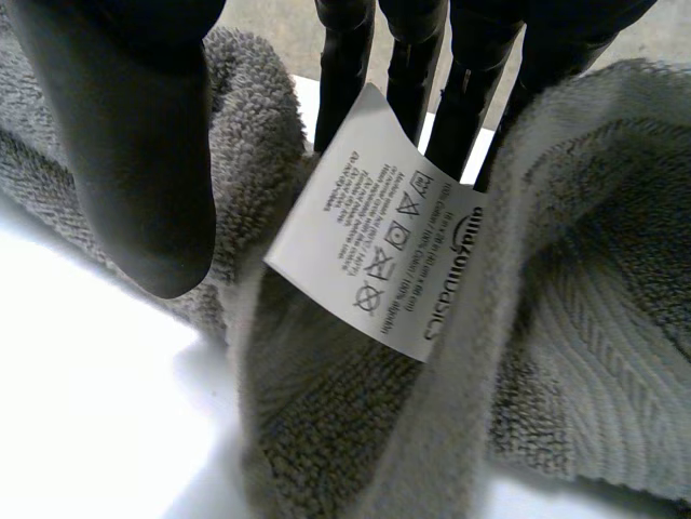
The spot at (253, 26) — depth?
75.4 cm.

